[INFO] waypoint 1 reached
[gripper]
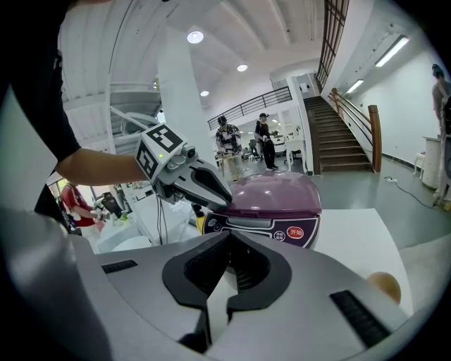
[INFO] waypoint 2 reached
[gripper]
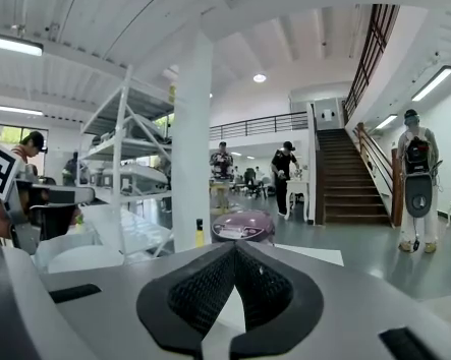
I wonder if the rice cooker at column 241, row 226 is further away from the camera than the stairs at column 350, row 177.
No
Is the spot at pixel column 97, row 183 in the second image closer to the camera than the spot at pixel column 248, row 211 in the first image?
No
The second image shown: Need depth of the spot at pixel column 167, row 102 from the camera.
51.0 inches
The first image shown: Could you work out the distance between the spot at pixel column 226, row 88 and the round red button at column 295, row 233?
329.6 inches
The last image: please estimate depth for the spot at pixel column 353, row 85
131.2 inches
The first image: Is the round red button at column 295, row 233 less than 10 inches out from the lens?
Yes
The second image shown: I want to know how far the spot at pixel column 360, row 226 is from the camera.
77.7 inches
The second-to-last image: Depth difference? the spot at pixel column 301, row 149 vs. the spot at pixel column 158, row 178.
74.8 inches
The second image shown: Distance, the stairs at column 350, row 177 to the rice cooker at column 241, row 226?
148.2 inches
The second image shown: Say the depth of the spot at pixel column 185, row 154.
46.8 inches
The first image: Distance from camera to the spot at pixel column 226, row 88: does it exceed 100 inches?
Yes
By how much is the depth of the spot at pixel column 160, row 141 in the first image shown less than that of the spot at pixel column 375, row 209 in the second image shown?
75.7 inches
